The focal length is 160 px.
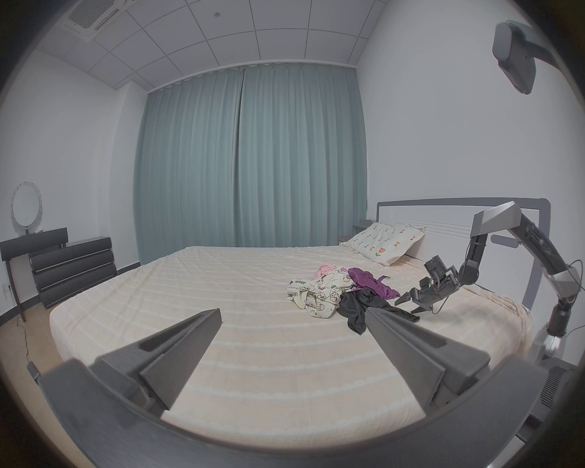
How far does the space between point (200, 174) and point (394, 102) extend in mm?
2273

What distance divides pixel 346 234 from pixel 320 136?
4.162 ft

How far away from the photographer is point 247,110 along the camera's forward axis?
1.65m

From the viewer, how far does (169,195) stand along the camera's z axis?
5.847 ft

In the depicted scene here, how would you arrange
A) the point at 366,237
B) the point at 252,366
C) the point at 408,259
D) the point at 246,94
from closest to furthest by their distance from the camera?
the point at 252,366, the point at 408,259, the point at 366,237, the point at 246,94

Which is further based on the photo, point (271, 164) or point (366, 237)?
point (271, 164)

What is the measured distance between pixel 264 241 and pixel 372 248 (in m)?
1.21

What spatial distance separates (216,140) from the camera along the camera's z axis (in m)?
1.70

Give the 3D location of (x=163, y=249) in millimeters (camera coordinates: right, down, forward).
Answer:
(-1848, 231, 1895)

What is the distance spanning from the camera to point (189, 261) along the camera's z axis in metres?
1.06

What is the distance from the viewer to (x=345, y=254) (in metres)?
1.25

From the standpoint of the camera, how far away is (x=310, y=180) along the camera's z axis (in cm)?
179.7

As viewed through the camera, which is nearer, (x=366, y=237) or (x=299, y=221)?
(x=366, y=237)

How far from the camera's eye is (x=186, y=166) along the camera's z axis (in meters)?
1.73

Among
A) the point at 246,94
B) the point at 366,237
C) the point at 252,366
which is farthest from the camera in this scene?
the point at 246,94

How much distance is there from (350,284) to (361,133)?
197.5 centimetres

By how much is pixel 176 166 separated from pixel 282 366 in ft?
7.89

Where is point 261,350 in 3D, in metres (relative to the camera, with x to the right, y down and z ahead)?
(-0.081, 0.313, 0.362)

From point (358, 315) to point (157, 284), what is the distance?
3.136 ft

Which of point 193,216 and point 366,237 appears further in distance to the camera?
point 193,216

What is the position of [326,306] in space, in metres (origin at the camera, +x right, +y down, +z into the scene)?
(0.121, 0.252, 0.519)

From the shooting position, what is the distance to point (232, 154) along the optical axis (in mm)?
1729

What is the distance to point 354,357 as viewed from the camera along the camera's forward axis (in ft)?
1.06
